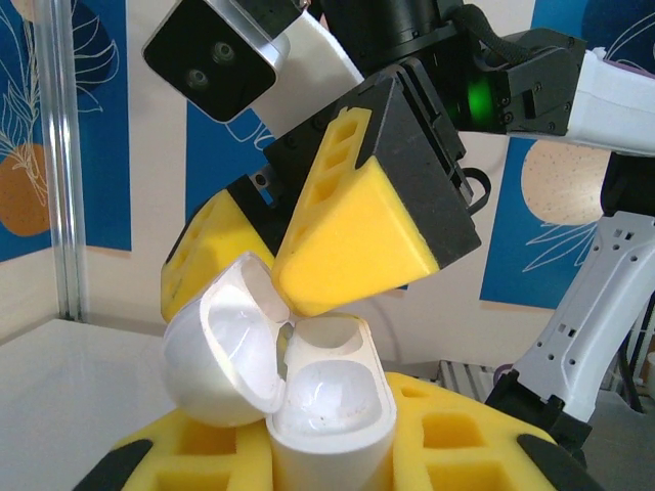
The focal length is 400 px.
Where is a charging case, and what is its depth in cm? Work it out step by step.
Location: (232, 345)
Edges: (192, 301), (390, 459)
Size in the image = √((390 − 192)² + (459 − 301)²) = 253 px
Real size ≈ 4.0 cm
Depth = focal length × real size ÷ size in the image = 400 × 4.0 ÷ 253 = 6.3 cm
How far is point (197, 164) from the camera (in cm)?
71.9
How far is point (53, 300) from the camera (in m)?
0.779
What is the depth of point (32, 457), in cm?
44.0
